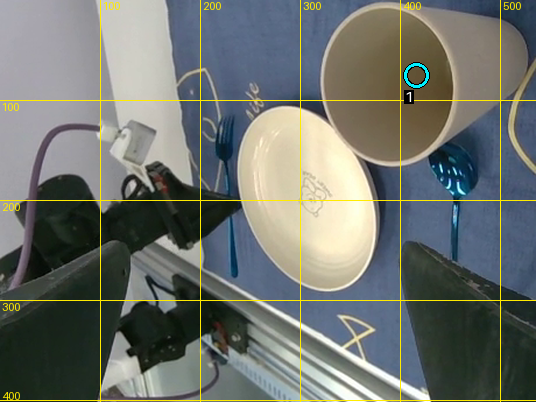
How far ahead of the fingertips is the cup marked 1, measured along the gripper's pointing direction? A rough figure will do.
18cm
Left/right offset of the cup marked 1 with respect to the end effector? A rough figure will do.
10cm to the right
